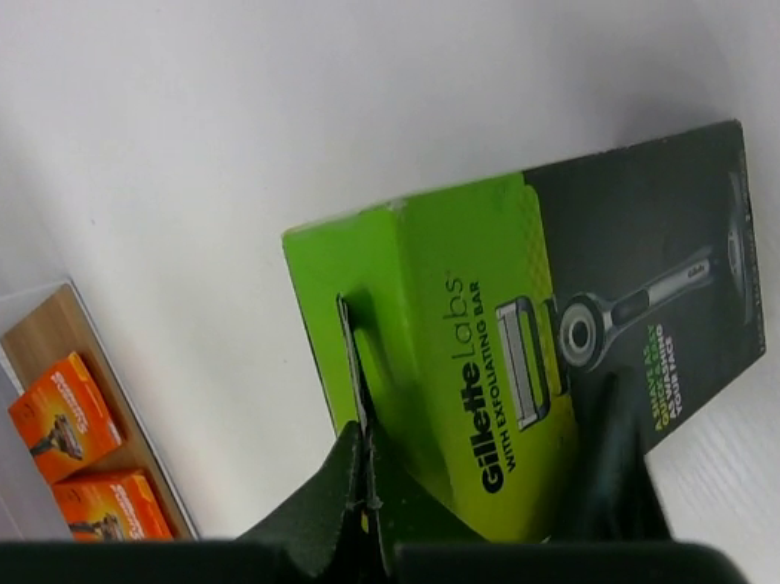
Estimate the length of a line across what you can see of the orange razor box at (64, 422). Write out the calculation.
Real size ≈ 9.9 cm
Opposite edges: (40, 377), (87, 463)
Apparent size = √((87 − 40)² + (463 − 377)²) = 98 px
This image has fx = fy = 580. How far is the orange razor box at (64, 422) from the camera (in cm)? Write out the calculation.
Distance from the camera = focal length × real size / apparent size = 580 × 9.9 / 98 = 58.6 cm
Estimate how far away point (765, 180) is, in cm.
23.5
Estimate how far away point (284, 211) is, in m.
0.381
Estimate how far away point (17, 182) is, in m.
0.555
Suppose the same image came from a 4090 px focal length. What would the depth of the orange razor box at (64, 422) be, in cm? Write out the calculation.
Distance from the camera = focal length × real size / apparent size = 4090 × 9.9 / 98 = 413.2 cm
